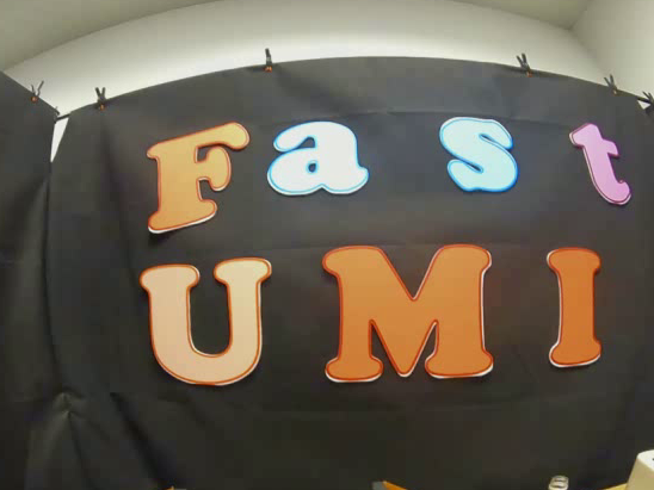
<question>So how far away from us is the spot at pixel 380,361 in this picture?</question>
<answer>Maybe 686 mm.</answer>
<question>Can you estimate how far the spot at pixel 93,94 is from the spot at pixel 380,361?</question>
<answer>Estimated: 1340 mm.</answer>
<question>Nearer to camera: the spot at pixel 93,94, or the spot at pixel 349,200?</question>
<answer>The spot at pixel 349,200 is closest.</answer>
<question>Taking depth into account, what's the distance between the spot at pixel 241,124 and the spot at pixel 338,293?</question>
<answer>My estimate is 536 mm.</answer>
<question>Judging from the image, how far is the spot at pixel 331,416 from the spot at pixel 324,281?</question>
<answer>It's about 304 mm.</answer>
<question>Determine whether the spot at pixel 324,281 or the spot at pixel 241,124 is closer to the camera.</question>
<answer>The spot at pixel 324,281.</answer>
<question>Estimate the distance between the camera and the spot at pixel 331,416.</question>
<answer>Approximately 667 mm.</answer>
